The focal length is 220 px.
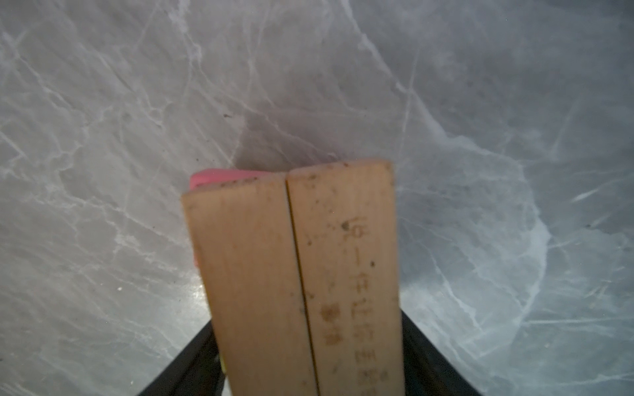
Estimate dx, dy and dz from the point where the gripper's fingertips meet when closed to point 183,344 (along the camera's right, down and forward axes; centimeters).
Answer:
(-6.3, 2.1, 1.8)

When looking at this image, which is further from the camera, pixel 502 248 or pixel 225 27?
pixel 502 248

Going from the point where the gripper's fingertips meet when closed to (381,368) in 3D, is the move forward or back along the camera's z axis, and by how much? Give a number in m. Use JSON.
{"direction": "back", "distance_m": 0.032}

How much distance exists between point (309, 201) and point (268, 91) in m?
0.056

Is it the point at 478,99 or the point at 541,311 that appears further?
the point at 541,311

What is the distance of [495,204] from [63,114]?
0.186 meters

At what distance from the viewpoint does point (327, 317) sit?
0.058 meters

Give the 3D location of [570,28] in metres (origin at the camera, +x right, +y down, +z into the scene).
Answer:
(0.102, -0.059, 0.087)

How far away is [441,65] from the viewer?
0.088 metres

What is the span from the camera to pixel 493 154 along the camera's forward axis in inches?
3.78

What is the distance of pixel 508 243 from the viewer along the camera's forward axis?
0.105 metres

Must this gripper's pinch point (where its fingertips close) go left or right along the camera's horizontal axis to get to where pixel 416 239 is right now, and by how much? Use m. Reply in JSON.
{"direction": "right", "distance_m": 0.050}

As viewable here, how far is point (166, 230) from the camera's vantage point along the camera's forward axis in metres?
0.099

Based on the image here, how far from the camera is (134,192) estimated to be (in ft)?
0.314

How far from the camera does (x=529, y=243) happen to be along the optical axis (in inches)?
4.14

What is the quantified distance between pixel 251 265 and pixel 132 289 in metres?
0.090

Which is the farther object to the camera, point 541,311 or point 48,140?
point 541,311

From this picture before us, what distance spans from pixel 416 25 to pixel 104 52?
0.391 ft

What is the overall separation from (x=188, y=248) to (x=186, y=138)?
46 millimetres

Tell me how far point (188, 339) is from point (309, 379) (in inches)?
3.18

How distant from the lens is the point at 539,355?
0.119 metres

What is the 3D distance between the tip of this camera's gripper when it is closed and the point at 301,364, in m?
0.034

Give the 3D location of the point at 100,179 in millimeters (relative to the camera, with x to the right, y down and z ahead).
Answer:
(-89, -5, 94)

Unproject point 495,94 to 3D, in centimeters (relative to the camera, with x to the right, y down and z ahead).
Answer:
(7.6, -3.7, 9.1)

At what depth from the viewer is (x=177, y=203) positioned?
9.7 cm
